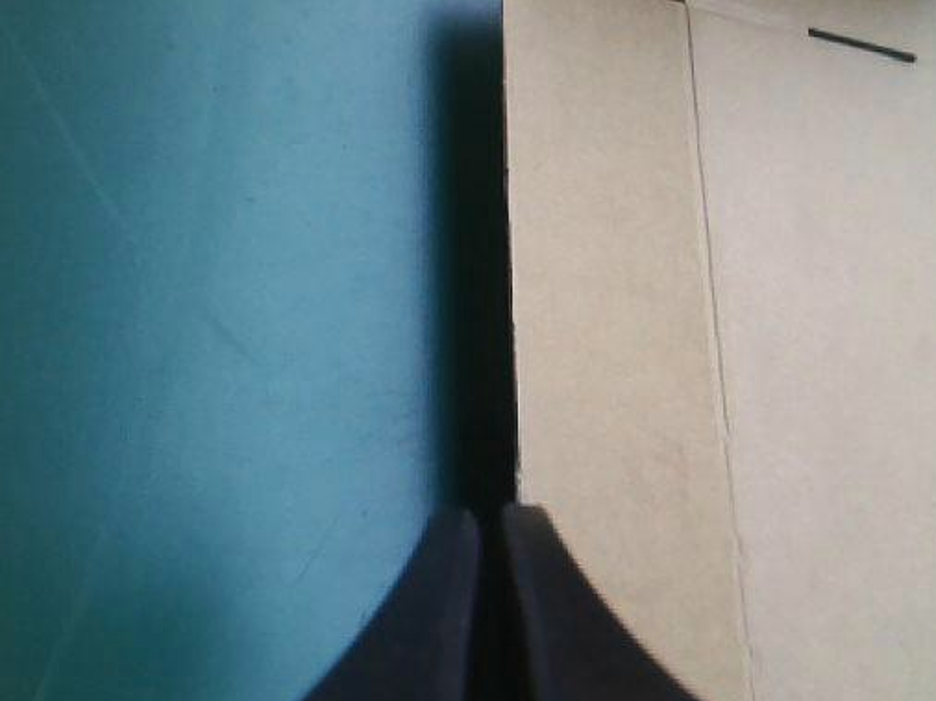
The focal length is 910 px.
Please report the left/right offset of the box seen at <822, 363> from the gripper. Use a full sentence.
Laterally, the box seen at <822, 363> lies away from the gripper tips by 12.6 centimeters right.
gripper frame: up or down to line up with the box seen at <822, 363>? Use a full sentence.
In gripper coordinates, pointing straight at the box seen at <822, 363> requires the gripper to move down.
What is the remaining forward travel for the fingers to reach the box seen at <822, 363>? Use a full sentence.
Counting only the direction the gripper points, the box seen at <822, 363> is ahead of the jaw tips by 21.0 centimeters.
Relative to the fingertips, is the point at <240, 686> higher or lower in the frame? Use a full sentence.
In the frame, the point at <240, 686> appears lower than the fingertips.
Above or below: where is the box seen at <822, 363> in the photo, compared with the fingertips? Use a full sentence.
The box seen at <822, 363> appears above the fingertips in the photo.
